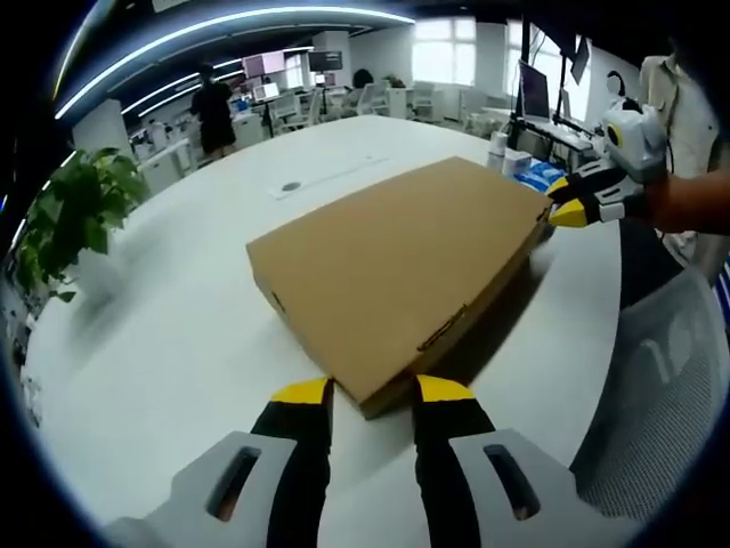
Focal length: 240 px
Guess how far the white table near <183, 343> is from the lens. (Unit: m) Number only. 0.210
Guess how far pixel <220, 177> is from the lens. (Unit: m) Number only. 0.571
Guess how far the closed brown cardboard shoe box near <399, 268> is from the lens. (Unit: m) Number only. 0.151
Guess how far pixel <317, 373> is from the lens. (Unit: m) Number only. 0.194
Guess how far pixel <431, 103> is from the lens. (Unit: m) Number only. 3.776
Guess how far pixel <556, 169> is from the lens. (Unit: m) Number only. 0.396
